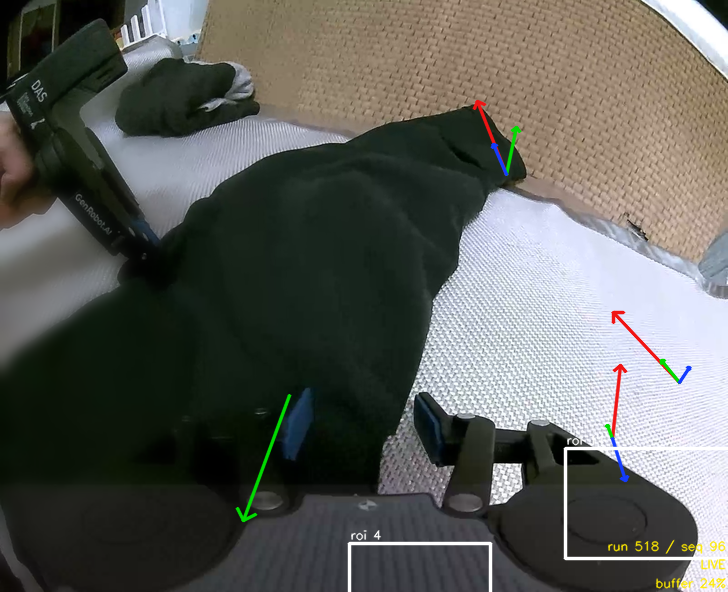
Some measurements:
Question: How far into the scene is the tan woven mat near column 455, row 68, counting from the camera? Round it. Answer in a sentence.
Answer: The estimated depth of the tan woven mat near column 455, row 68 from the camera is 0.38 m.

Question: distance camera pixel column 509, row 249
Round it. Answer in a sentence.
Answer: Along the camera's viewing axis, pixel column 509, row 249 is 0.28 m out.

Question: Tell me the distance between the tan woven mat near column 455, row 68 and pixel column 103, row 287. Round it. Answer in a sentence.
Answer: The actual distance between the tan woven mat near column 455, row 68 and pixel column 103, row 287 is close to 0.51 m.

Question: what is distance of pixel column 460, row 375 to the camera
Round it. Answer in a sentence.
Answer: The range from the camera to pixel column 460, row 375 is 0.18 m.

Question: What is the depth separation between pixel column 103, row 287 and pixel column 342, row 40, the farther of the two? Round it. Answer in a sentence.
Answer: From the camera, pixel column 342, row 40 is more distant than pixel column 103, row 287 by 0.21 m.

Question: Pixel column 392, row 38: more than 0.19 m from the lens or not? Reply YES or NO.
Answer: YES

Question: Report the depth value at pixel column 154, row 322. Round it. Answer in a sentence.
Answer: The estimated depth of pixel column 154, row 322 from the camera is 0.18 m.

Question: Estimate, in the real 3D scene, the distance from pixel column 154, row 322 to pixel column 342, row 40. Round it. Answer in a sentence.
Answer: Measured in 3D, the distance from pixel column 154, row 322 to pixel column 342, row 40 is 0.53 m.

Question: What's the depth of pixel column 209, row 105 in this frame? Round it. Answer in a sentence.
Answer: Along the camera's viewing axis, pixel column 209, row 105 is 0.47 m out.

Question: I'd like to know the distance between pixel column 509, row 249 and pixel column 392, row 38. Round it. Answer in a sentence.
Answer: Measured point to point, pixel column 509, row 249 and pixel column 392, row 38 are 0.39 m apart.

